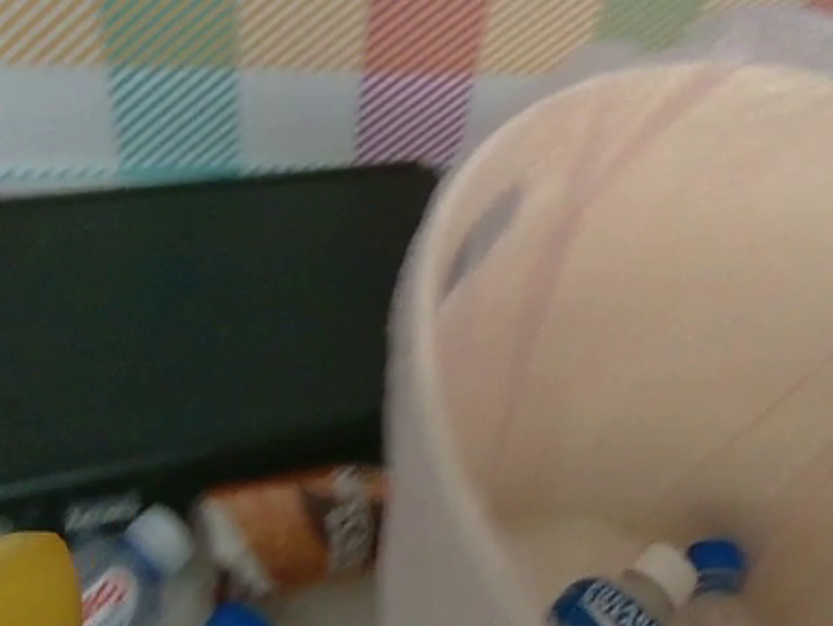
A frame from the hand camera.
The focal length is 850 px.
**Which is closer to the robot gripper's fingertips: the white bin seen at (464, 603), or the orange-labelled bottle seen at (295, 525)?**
white bin

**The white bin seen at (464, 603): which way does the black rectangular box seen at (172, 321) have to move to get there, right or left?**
right

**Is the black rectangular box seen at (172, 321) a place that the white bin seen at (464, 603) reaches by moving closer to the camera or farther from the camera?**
farther

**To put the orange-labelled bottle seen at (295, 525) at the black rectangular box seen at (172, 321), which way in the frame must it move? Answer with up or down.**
up

